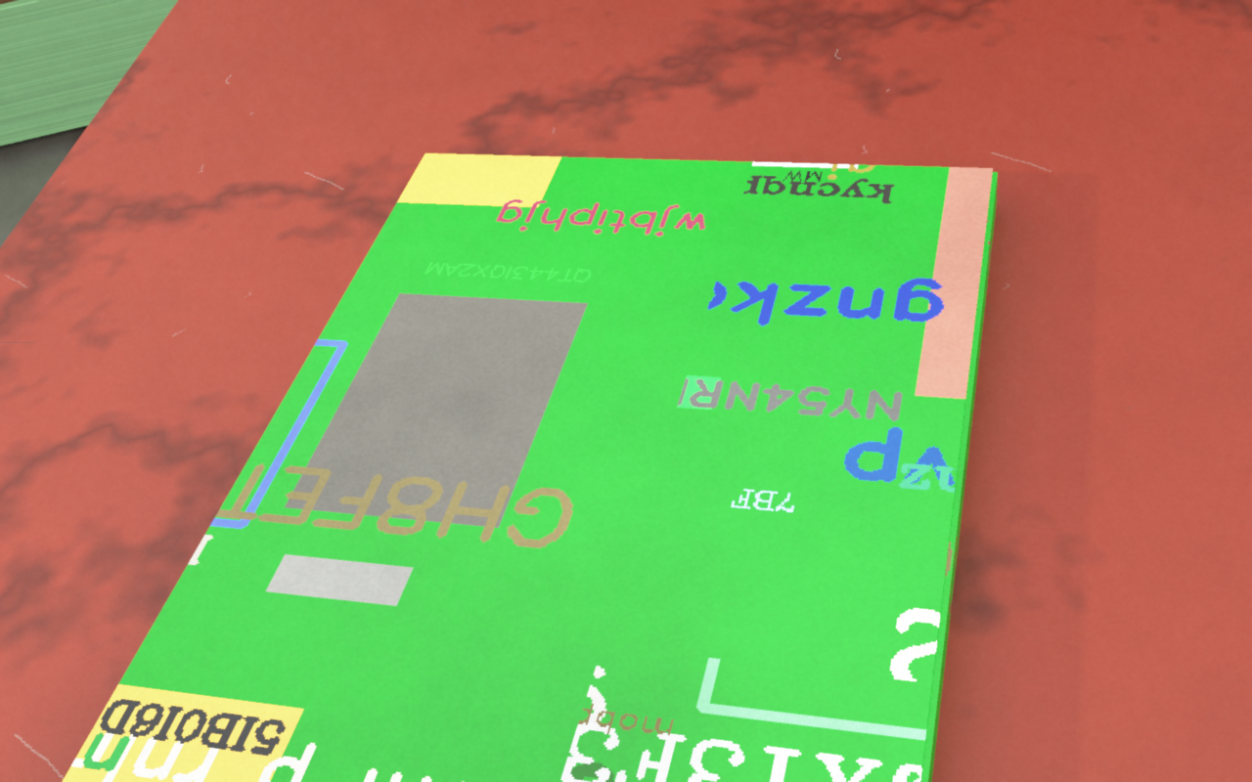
Q: Is the distance from the camera to the spot at column 338, row 704 greater than the distance to the spot at column 310, row 482?
Options: Yes | No
A: No
Q: Find the distance between the spot at column 487, row 233 and the camera.
Options: 199 mm | 329 mm
A: 329 mm
Q: What's the length of the vector from the spot at column 759, row 412 to the spot at column 338, row 704?
Options: 192 mm | 43 mm | 91 mm
A: 91 mm
Q: The spot at column 549, row 294 is how far from the camera?
Options: 745 mm | 481 mm | 310 mm
A: 310 mm
Q: Is the spot at column 759, row 412 more distant from the camera than 500 mm?
Options: No | Yes
A: No
